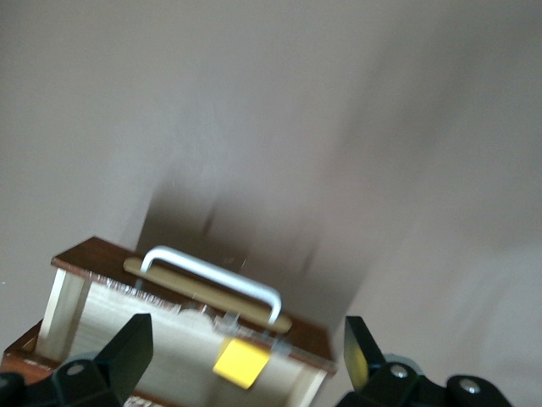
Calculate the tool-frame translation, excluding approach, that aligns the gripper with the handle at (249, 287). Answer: 1.4 centimetres to the left; 5.7 centimetres down
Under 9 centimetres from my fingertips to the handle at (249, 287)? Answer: no
